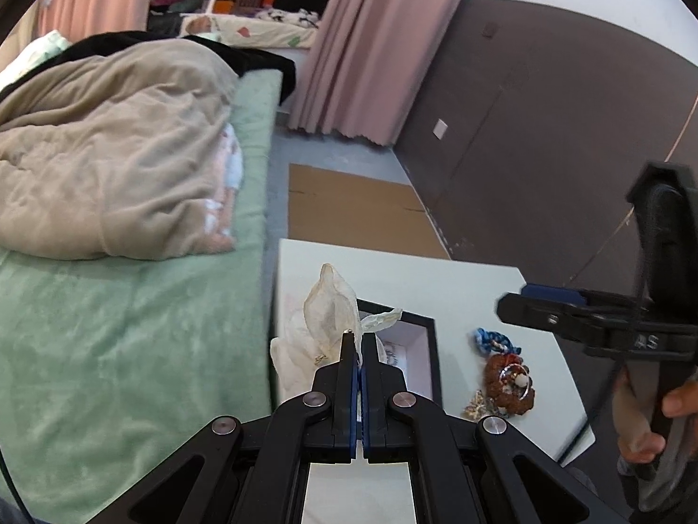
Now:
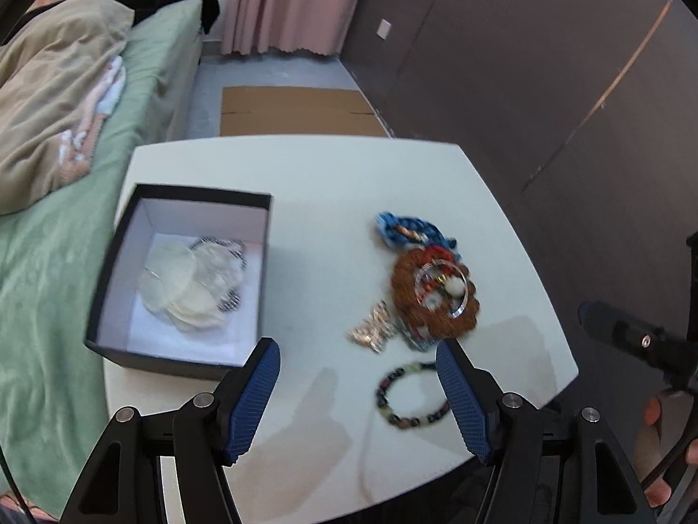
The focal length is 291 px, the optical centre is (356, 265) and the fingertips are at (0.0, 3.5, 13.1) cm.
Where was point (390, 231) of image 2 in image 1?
[485, 343]
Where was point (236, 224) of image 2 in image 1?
[397, 333]
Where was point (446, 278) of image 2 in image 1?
[516, 375]
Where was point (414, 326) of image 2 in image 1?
[498, 406]
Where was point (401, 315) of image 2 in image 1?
[491, 399]
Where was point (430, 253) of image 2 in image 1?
[508, 358]
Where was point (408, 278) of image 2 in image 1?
[496, 376]
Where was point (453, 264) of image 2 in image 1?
[521, 365]
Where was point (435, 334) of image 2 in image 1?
[510, 412]
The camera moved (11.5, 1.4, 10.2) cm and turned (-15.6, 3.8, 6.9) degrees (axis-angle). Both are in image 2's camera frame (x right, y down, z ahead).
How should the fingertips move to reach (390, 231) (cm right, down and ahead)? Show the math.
In image 1: (485, 343)
Lens distortion: too large to triangulate
Depth ~ 25.4 cm
Right of the camera = (x - centre x) * depth / focal length = (390 - 356) * 25.4 / 291 = 3.0 cm
Down from the camera = (y - centre y) * depth / focal length = (231 - 265) * 25.4 / 291 = -3.0 cm
Offset = (right, down, depth) - fingertips = (3.0, -3.0, 25.4) - (0.0, 3.5, 13.1) = (3.0, -6.5, 12.3) cm
Between the fingers? no
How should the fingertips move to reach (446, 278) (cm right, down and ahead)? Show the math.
In image 1: (516, 375)
Lens distortion: too large to triangulate
Depth ~ 25.0 cm
Right of the camera ~ 8.0 cm
Down from the camera ~ 1.2 cm
Offset = (right, down, depth) - fingertips = (8.0, 1.2, 25.0) - (0.0, 3.5, 13.1) = (8.0, -2.3, 11.9) cm
Between the fingers? no
